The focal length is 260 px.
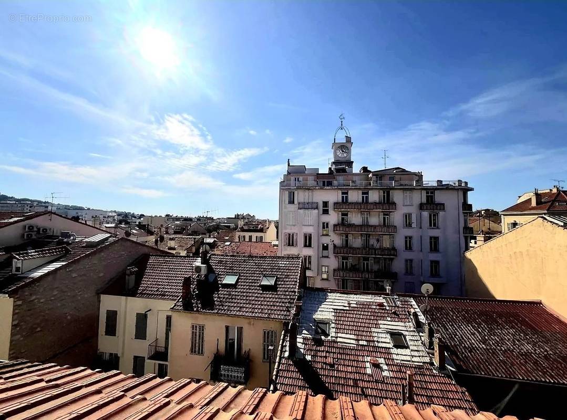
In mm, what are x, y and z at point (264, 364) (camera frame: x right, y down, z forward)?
(-878, 6988, 11648)

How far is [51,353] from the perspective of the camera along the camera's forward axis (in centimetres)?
1251

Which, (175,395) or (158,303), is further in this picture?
(158,303)

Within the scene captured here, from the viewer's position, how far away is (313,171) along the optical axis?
3519 centimetres

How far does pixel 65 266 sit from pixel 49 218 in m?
10.3

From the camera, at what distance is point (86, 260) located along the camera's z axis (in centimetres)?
1406

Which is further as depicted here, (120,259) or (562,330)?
(120,259)

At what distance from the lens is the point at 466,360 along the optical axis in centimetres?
964

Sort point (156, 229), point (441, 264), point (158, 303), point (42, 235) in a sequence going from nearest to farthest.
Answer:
1. point (158, 303)
2. point (42, 235)
3. point (441, 264)
4. point (156, 229)

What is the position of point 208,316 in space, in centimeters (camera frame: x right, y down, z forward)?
(-355, 503, 1219)

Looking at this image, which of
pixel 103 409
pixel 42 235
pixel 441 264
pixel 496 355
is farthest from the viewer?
pixel 441 264

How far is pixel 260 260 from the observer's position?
15203 millimetres

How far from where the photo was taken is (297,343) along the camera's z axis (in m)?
9.79

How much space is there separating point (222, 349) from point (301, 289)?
4.76 metres

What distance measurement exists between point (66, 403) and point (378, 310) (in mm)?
11112

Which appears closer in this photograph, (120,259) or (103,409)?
(103,409)

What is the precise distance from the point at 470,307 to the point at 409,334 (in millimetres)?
5748

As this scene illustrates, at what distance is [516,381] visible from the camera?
30.0 feet

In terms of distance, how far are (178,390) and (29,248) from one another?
19.2 meters

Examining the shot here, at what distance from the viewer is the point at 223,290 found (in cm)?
1354

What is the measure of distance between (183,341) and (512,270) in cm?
1996

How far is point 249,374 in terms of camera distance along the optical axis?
11547 mm

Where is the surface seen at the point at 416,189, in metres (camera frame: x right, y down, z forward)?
(15.12, -2.35, 29.22)
